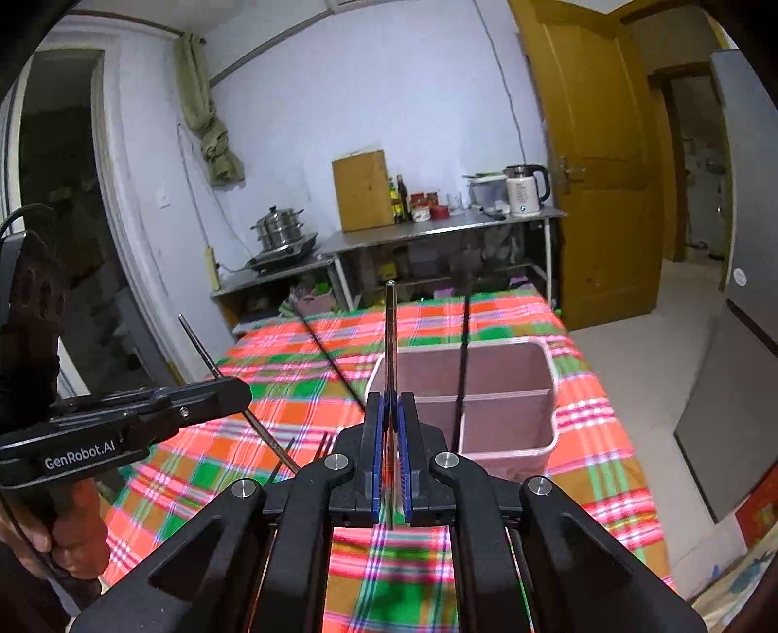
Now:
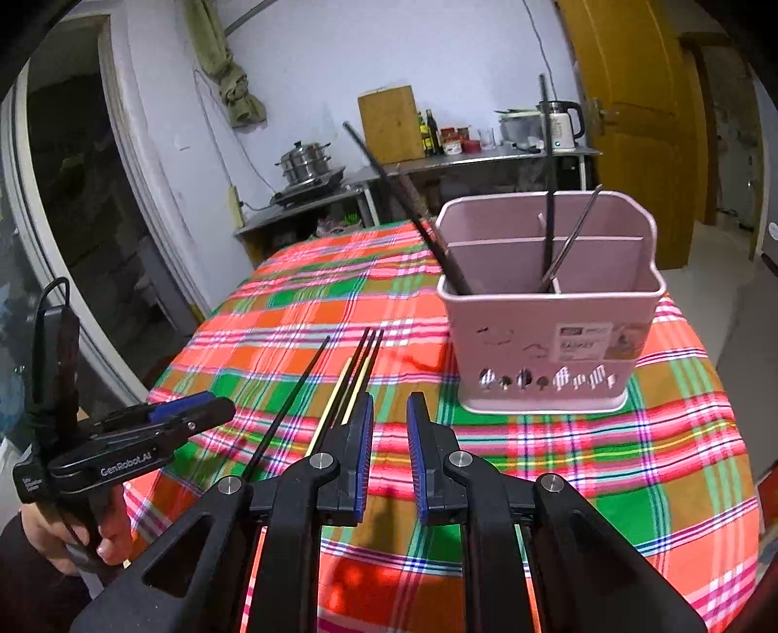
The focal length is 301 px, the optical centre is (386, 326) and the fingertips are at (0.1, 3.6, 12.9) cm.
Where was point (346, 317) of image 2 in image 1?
[309, 419]
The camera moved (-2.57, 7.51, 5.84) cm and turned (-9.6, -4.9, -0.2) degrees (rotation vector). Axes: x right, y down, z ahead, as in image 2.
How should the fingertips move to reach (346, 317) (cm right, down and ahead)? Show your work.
Match in image 1: (309, 419)
Lens distortion: too large to triangulate
Depth ≈ 38.0 cm
Right of the camera = (x - centre x) * depth / focal length = (346 - 386) * 38.0 / 301 = -5.0 cm
Down from the camera = (y - centre y) * depth / focal length = (317 - 326) * 38.0 / 301 = -1.1 cm
From the fingertips = (right, down, depth) - fingertips = (-5.0, -1.1, 38.0) - (0.1, 3.6, 12.9) = (-5.1, -4.7, 25.1) cm
Would the fingertips close on that exact spot? no
